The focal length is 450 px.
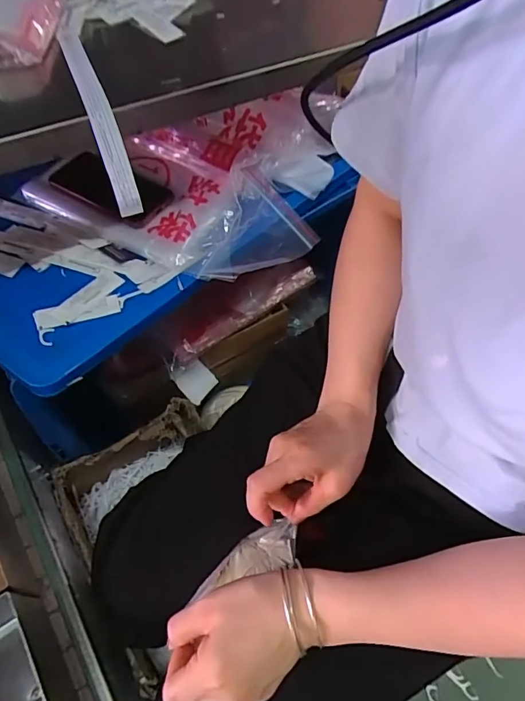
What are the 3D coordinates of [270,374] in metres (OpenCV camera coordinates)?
(0.009, 0.027, 0.517)

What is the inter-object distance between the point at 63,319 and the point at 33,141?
18.6cm

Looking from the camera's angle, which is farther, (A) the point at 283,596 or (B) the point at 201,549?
(B) the point at 201,549

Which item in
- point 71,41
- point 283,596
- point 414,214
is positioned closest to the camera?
point 414,214

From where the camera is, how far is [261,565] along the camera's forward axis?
42.9cm

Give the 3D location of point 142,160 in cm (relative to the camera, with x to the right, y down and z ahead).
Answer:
(-16.8, -26.7, 63.7)

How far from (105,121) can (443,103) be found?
0.330 m

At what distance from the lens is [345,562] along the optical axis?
419 mm

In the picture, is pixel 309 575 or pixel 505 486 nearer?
pixel 309 575

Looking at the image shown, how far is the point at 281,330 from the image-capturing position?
0.864 m

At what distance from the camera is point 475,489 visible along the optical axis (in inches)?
14.92

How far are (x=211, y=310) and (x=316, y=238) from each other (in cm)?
27.9

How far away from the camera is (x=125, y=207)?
440mm

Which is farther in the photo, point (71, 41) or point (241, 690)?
point (71, 41)

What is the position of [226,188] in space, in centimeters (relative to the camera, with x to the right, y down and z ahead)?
(-4.7, -21.4, 59.9)

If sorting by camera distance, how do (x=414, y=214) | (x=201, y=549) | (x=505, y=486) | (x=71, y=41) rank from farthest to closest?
(x=71, y=41) > (x=201, y=549) > (x=505, y=486) > (x=414, y=214)

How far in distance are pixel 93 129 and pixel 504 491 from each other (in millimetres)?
492

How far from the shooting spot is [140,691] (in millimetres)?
510

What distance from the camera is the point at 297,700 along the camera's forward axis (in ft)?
1.267

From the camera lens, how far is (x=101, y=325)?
0.525m

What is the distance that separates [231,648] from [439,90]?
35.9 cm

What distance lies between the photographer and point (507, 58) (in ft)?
0.665

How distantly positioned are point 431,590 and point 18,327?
0.486 metres
